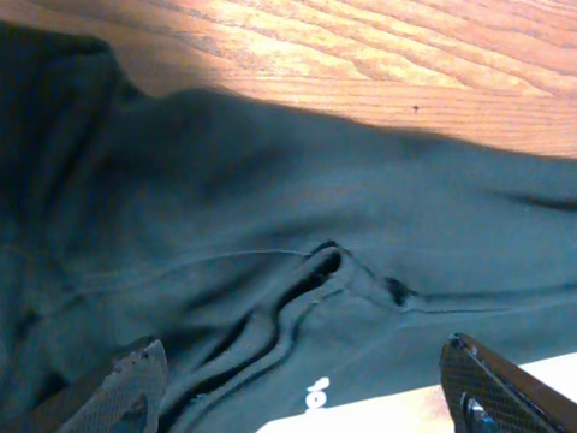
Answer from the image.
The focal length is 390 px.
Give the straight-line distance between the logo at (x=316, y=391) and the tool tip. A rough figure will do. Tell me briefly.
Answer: It's 15 centimetres.
